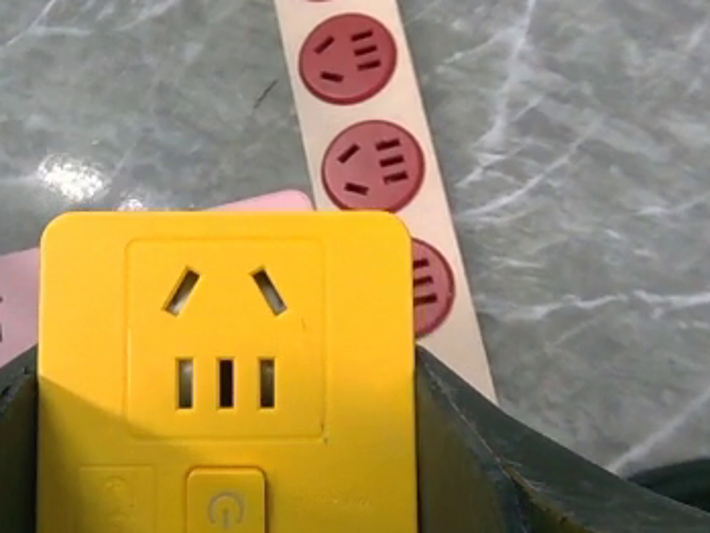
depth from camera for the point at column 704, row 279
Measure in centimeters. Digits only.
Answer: 30.9
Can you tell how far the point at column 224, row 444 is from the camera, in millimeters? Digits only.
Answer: 119
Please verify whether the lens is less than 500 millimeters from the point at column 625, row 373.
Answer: yes
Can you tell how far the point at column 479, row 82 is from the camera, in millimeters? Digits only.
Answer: 331
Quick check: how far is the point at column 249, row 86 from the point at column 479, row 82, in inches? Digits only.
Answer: 3.7
